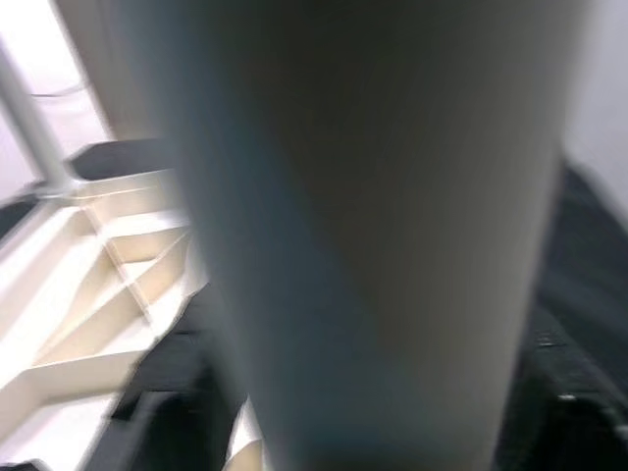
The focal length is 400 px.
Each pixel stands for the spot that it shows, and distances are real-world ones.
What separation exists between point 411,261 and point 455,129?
0.055 feet

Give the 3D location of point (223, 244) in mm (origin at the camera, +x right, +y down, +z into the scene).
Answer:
(-12, 2, 56)

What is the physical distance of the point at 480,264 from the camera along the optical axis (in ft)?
0.168

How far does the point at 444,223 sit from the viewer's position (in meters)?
0.047

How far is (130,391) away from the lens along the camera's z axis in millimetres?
61

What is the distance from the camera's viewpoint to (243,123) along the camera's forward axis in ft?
0.145

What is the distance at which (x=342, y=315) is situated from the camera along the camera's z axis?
5.4cm

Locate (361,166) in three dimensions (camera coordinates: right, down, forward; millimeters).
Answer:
(6, -7, 44)

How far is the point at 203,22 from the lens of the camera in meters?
0.040

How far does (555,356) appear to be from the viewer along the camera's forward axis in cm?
6.4

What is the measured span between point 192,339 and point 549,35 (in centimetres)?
6.6

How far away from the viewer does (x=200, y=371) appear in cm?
6.4

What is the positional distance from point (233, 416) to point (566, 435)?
0.055 meters

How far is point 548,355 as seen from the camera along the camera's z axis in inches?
2.53

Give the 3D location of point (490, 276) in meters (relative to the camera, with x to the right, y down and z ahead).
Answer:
(0.024, 0.006, 0.053)

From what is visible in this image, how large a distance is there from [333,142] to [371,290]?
0.067ft

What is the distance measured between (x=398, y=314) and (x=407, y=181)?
0.75 inches
